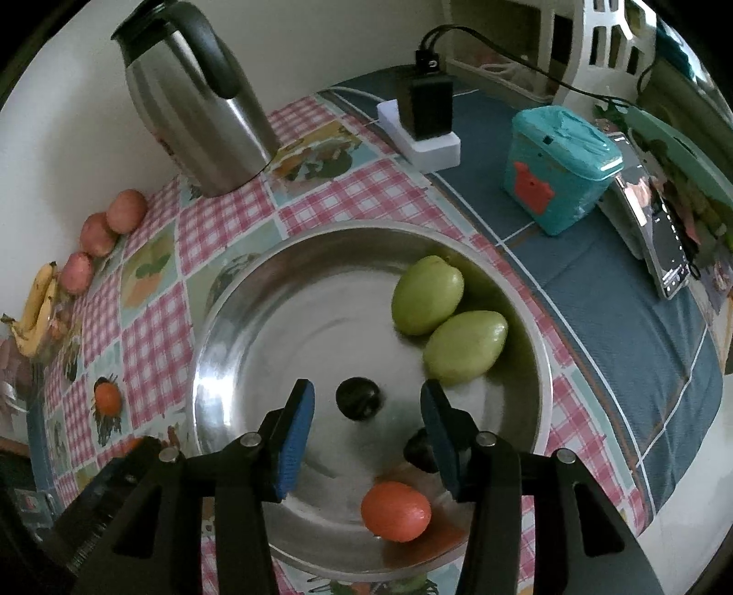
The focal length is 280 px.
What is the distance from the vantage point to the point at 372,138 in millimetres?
268

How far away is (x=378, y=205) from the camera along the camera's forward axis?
0.231 metres

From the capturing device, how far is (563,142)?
12.6cm

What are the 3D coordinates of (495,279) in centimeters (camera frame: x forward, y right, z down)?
(15.6, 7.9, -2.1)

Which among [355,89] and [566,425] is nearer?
[566,425]

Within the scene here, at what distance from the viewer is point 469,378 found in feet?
0.482

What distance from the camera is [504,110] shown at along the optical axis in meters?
0.265

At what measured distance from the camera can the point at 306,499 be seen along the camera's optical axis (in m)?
0.158

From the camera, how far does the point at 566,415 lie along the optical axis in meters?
0.144

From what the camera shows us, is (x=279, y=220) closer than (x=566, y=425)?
No

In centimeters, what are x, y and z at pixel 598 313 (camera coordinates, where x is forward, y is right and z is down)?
(16.4, 18.3, -0.1)

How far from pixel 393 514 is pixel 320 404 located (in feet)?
0.292

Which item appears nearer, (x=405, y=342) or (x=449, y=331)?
(x=449, y=331)

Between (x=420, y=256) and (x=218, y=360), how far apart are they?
16.3cm

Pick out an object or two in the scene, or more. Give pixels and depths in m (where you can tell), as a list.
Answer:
- white charger block (437,155): 0.221 m
- teal container (559,170): 0.137 m
- steel plate (238,321): 0.195 m
- orange fruit (396,511): 0.118 m
- steel kettle (197,101): 0.178 m
- phone (660,238)

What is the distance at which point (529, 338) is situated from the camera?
0.459 ft

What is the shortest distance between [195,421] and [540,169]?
304mm

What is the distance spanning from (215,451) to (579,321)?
0.279m
